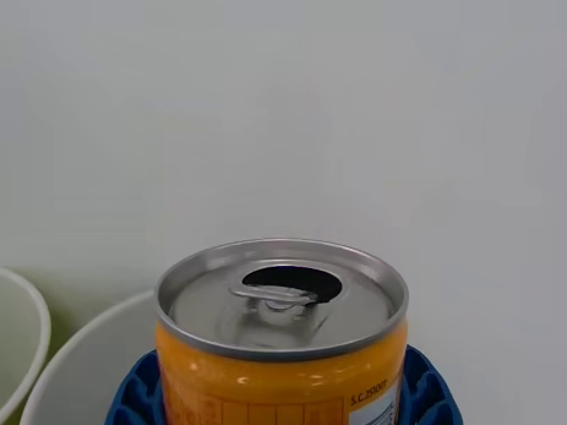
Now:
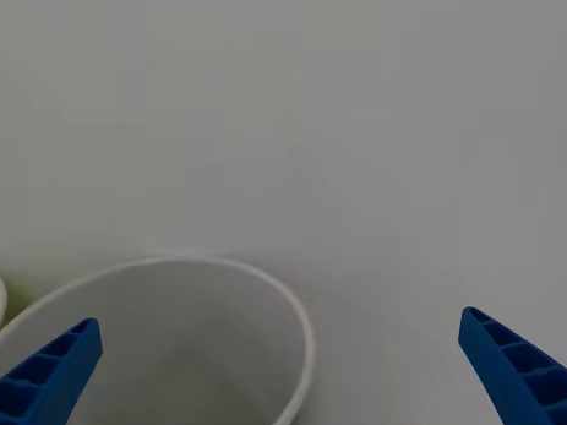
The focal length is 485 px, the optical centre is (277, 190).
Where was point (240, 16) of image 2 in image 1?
[342, 66]
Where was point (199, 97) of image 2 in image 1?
[282, 143]
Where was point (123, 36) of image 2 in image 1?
[209, 72]
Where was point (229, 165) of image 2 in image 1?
[303, 212]
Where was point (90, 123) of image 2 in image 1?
[159, 156]
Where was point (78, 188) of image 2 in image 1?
[138, 219]
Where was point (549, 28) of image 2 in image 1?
out of view
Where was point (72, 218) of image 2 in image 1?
[127, 247]
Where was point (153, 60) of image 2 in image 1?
[239, 101]
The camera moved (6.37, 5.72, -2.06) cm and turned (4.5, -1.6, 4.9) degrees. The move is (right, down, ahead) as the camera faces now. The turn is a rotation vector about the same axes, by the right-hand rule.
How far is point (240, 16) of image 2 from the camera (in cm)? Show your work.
Match in image 1: (342, 66)
Lens distortion: small
Without the rotation = (342, 66) rotated by (-4.5, 1.6, -4.9) degrees = (346, 100)
Parallax in x = 346 − 240 = 106 px
Pixels from centre = 346 − 277 = 69 px
Depth = (focal length × move right − pixels from centre × move ahead) ÷ parallax = (485 × 6.37 − 69 × (-2.06)) ÷ 106 = (3089.45 − (-142.14)) ÷ 106 = 3231.59 ÷ 106 = 30.5 cm
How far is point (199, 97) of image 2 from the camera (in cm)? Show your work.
Match in image 1: (282, 143)
Lens distortion: small
Without the rotation = (282, 143) rotated by (-4.5, 1.6, -4.9) degrees = (293, 180)
Parallax in x = 293 − 199 = 94 px
Pixels from centre = 293 − 277 = 16 px
Depth = (focal length × move right − pixels from centre × move ahead) ÷ parallax = (485 × 6.37 − 16 × (-2.06)) ÷ 94 = (3089.45 − (-32.96)) ÷ 94 = 3122.41 ÷ 94 = 33.2 cm
